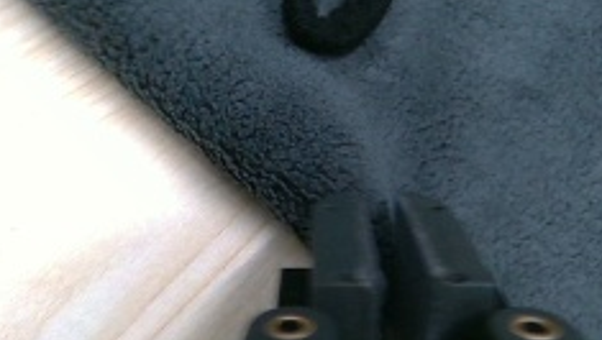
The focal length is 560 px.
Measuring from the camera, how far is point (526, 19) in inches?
5.60

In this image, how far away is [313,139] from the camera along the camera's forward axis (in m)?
0.103

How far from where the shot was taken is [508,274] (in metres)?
0.095

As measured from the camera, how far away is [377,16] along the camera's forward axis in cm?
12.9

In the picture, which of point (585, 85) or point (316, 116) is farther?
point (585, 85)

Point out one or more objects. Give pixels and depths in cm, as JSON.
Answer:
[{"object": "grey cloth", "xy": [554, 88], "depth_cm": 12.7}]

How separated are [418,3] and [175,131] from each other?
6.9 centimetres

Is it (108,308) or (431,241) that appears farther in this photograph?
(108,308)

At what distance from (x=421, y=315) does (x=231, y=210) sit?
2.11 inches

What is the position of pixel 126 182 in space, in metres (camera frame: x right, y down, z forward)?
(-0.037, 0.003, 0.120)

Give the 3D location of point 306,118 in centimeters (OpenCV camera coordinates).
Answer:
(0.1, -0.9, 10.5)

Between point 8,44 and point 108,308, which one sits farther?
point 8,44

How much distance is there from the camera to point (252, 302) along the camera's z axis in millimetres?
110

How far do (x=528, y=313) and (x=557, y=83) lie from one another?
7.8cm

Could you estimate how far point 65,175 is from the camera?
0.120 meters

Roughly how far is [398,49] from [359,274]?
7.0 centimetres

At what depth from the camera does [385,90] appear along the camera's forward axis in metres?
0.119

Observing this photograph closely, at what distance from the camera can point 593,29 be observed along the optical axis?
0.144 meters
